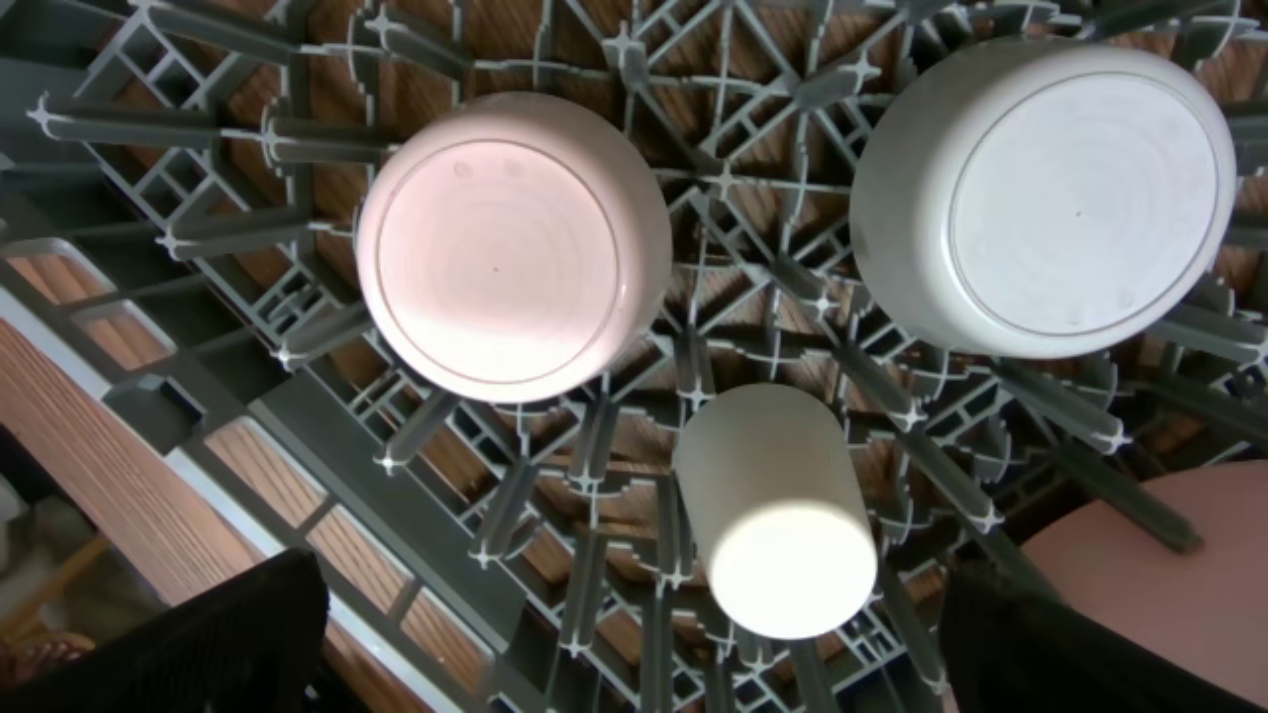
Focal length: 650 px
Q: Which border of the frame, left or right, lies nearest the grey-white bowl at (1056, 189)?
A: right
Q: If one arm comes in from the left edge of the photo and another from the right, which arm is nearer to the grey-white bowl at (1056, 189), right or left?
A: right
